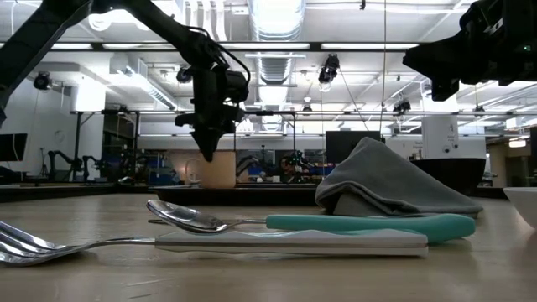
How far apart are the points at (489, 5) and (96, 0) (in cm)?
64.7
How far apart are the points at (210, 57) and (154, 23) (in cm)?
12.6
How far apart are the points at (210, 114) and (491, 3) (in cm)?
48.8
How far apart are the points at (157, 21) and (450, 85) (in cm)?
55.9
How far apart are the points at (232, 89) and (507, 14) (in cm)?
50.2
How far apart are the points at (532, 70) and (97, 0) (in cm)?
72.1
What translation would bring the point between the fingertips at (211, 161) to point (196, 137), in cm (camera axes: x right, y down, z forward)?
-3.0, -5.4, -1.1
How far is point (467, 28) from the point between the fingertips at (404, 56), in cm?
7.7
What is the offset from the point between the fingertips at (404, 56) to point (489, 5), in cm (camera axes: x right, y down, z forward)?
6.4, -3.5, -7.4
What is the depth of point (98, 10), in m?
0.540
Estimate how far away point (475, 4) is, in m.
0.377
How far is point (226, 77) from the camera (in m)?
0.648
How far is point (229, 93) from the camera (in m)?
0.662
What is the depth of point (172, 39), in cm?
59.5
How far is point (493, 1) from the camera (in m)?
0.313
